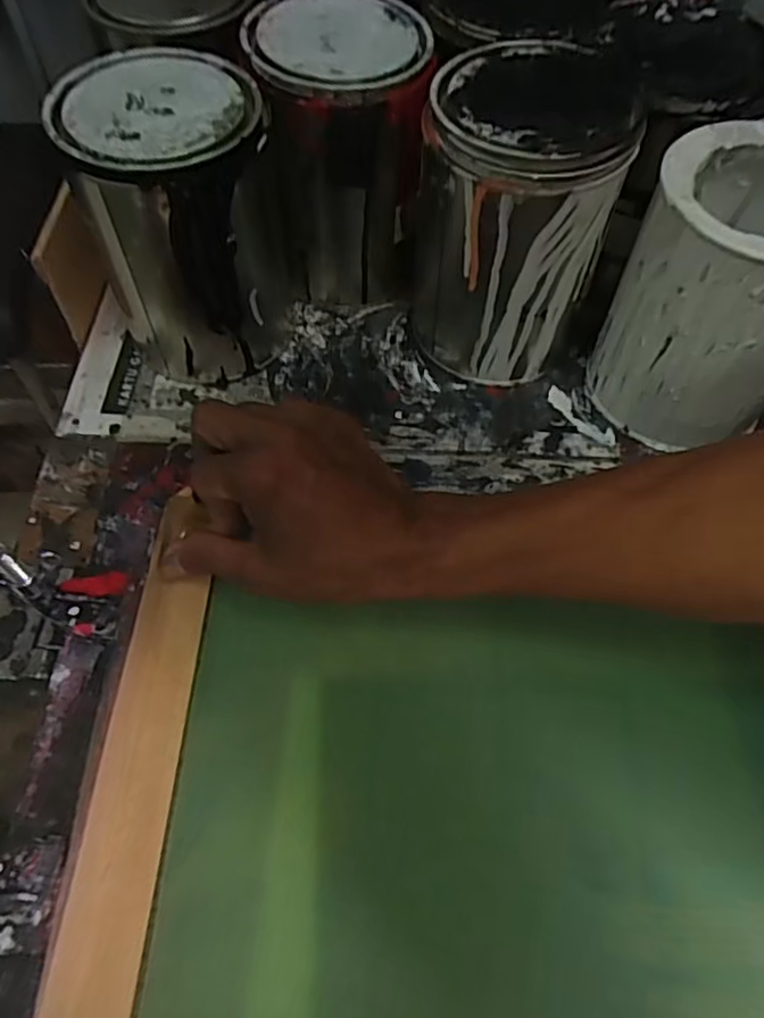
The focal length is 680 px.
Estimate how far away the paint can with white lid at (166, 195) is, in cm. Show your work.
Endpoints: (172, 48), (174, 377)
Real size: about 19.4 cm
Apparent size = sqrt((174 - 172)^2 + (377 - 48)^2) = 329 px
Depth = focal length * real size / apparent size = 680 * 19.4 / 329 = 40.1 cm
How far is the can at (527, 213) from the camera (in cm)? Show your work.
Endpoints: (562, 41), (452, 373)
Real size: about 20.6 cm
Apparent size = sqrt((562 - 452)^2 + (373 - 41)^2) = 350 px
Depth = focal length * real size / apparent size = 680 * 20.6 / 350 = 40.0 cm
